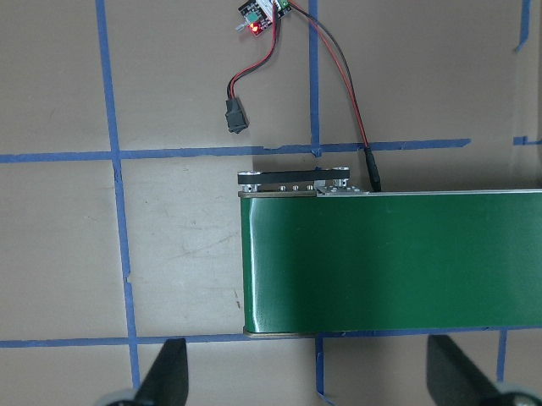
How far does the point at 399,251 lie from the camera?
16.39 inches

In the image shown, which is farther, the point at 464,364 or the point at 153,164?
the point at 153,164

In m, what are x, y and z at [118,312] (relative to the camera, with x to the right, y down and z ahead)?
(-0.198, 0.138, 0.501)

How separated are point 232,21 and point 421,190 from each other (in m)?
0.30

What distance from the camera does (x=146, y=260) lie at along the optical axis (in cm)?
49.1

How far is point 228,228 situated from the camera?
485mm

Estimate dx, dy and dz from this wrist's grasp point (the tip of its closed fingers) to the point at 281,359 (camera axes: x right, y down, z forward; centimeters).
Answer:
(-0.2, 14.5, 35.3)

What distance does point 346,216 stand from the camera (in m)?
0.41

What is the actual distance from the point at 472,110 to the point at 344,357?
0.35 m

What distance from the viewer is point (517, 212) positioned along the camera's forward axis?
412mm

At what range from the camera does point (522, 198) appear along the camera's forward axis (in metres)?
0.41

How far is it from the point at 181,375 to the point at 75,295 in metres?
0.42

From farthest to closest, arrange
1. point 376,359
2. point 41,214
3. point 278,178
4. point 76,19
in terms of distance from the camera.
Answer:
1. point 376,359
2. point 41,214
3. point 76,19
4. point 278,178

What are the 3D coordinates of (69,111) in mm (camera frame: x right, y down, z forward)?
(-240, -110, 460)

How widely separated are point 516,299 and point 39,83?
591 mm

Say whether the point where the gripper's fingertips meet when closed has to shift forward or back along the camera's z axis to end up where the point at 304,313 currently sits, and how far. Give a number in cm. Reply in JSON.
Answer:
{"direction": "forward", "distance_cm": 26.4}

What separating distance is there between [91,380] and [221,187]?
31.0 centimetres

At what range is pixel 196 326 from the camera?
1.658ft

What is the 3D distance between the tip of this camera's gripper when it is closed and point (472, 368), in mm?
64

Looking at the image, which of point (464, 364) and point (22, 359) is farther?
point (22, 359)

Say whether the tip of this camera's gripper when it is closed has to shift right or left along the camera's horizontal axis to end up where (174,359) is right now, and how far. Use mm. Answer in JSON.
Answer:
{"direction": "left", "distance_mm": 45}

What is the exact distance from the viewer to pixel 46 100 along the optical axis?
1.502 feet

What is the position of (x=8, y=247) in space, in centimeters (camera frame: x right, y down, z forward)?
(-32.9, 5.3, 48.6)

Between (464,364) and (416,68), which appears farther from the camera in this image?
(416,68)

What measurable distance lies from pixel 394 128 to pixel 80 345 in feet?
1.58

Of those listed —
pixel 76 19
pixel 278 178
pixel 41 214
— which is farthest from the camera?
pixel 41 214

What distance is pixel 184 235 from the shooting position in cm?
48.6
